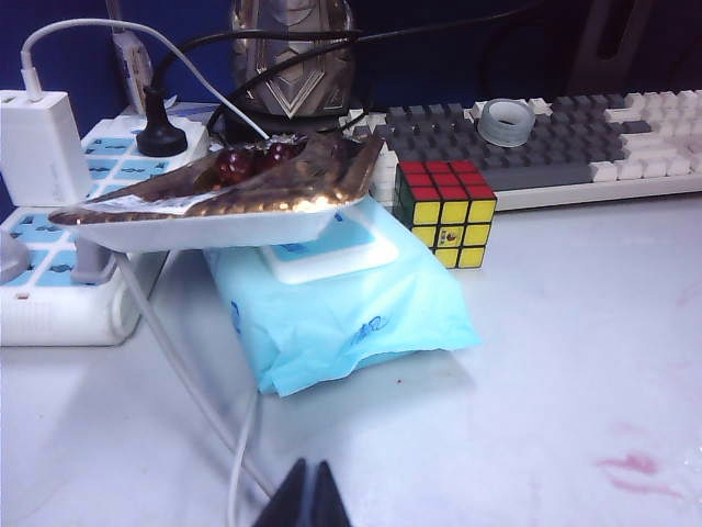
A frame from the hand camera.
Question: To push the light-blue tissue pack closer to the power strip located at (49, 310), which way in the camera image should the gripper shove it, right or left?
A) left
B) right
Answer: A

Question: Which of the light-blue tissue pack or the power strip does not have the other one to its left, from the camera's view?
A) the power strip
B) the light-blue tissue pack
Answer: A

